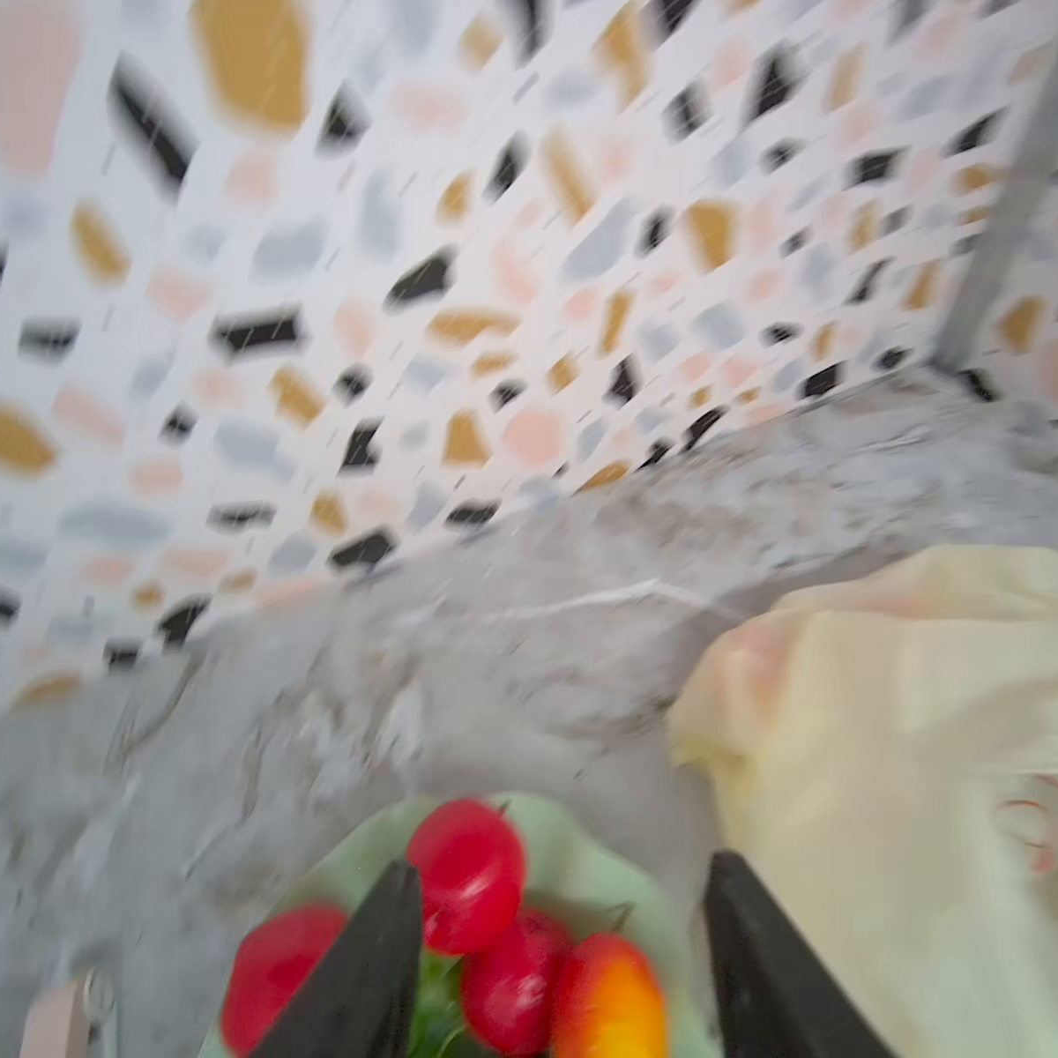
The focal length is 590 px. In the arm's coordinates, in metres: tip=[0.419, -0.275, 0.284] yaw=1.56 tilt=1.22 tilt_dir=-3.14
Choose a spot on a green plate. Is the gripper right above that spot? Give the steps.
Green plate: at (587, 887)
Spot straight below the gripper: (579, 1038)
Offset right in the image ≈ 0.005 m
Offset up in the image ≈ 0.060 m
Image right, in the arm's axes = (cos(yaw), sin(yaw)) = (cos(1.56), sin(1.56)) = (0.011, 1.000)
Image up, in the arm's axes = (-sin(yaw), cos(yaw)) = (-1.000, 0.011)
Move = offset right · image right + offset up · image up = 0.005 · (0.011, 1.000) + 0.060 · (-1.000, 0.011) = (-0.060, 0.006) m
Goal = tip + move = (0.419, -0.275) + (-0.060, 0.006) = (0.359, -0.269) m
Distance to move = √((-0.060)² + 0.006²) = 0.060 m
Lined up (within 0.02 m)? 0.060 ≥ 0.02, so no
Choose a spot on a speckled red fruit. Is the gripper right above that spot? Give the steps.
Speckled red fruit: at (464, 846)
Spot straight below the gripper: (579, 1038)
Offset right in the image ≈ -0.051 m
Offset up in the image ≈ 0.063 m
Image right, in the arm's axes = (cos(yaw), sin(yaw)) = (cos(1.56), sin(1.56)) = (0.011, 1.000)
Image up, in the arm's axes = (-sin(yaw), cos(yaw)) = (-1.000, 0.011)
Move = offset right · image right + offset up · image up = -0.051 · (0.011, 1.000) + 0.063 · (-1.000, 0.011) = (-0.064, -0.050) m
Goal = tip + move = (0.419, -0.275) + (-0.064, -0.050) = (0.355, -0.325) m
Distance to move = √((-0.064)² + (-0.050)²) = 0.081 m
Lined up (within 0.02 m)? 0.081 ≥ 0.02, so no
